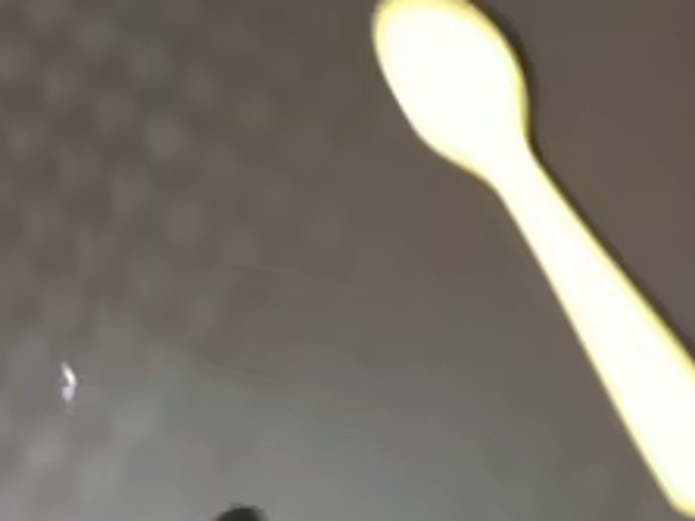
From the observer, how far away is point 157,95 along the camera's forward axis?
0.307 meters

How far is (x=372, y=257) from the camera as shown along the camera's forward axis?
28.5cm

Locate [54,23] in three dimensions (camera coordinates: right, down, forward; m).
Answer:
(-0.084, -0.070, 0.318)

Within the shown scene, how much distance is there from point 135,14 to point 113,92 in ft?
0.080

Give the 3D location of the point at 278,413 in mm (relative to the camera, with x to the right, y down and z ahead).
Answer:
(-17, 41, 283)

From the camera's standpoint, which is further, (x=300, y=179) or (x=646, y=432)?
(x=300, y=179)

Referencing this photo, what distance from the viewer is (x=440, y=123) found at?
287 millimetres

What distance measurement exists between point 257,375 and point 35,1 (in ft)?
0.431

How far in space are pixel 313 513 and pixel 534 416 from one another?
0.063m

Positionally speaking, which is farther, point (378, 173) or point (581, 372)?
point (378, 173)

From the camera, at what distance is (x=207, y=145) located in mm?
301

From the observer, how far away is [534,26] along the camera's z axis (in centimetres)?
28.7

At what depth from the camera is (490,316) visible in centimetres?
27.5

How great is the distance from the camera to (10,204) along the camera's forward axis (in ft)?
1.019

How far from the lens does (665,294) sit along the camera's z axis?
0.871ft

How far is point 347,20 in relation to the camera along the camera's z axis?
0.982 ft

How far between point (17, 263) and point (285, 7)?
10.4cm

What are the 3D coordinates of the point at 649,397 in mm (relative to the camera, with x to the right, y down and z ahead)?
(80, 36, 259)

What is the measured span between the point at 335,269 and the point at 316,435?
0.045 m

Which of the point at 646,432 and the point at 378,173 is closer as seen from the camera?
the point at 646,432

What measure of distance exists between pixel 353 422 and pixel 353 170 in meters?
0.070
